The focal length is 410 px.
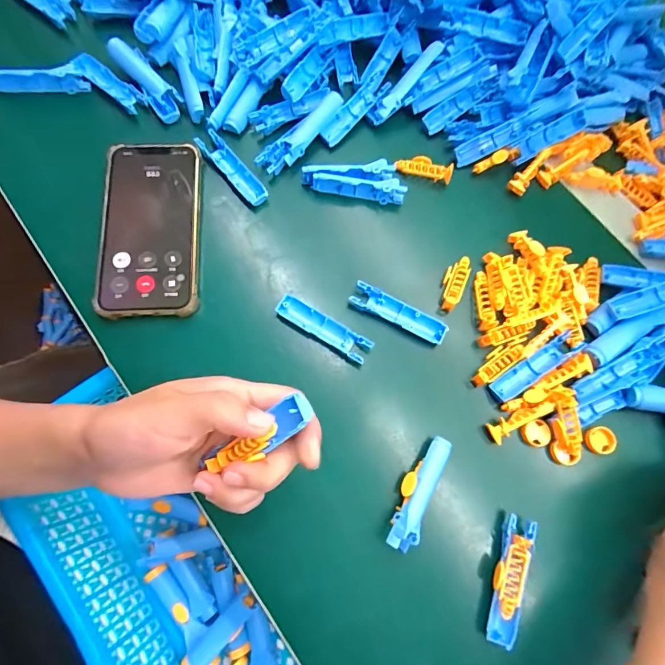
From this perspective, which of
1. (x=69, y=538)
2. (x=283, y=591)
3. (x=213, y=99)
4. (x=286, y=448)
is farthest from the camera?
(x=213, y=99)

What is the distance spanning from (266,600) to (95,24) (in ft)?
1.703

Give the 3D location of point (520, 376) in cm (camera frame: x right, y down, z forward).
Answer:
(14.2, 3.3, 31.1)

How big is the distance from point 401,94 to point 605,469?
13.95 inches

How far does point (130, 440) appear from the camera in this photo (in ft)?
0.642

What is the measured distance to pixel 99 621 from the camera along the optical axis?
298 millimetres

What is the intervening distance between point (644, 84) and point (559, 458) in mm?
379

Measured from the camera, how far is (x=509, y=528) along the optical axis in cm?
27.8

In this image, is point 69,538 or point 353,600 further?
point 69,538

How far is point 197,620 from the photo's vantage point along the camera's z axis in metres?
0.346

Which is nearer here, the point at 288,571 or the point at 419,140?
the point at 288,571

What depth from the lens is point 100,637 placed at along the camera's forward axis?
0.292 meters

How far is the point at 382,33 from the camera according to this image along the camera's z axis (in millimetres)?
379

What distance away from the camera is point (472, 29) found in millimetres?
368

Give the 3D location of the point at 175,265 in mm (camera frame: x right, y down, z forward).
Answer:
(-121, -52, 318)

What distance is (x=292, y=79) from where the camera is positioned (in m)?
0.356

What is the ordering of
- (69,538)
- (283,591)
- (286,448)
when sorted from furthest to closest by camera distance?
1. (69,538)
2. (283,591)
3. (286,448)

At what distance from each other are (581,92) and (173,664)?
605mm

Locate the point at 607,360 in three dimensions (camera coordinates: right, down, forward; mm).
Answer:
(204, 21, 306)

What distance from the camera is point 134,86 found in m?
0.356

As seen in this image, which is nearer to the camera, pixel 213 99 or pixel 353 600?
pixel 353 600

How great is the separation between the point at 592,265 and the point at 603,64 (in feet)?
0.614

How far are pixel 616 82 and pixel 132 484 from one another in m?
0.516
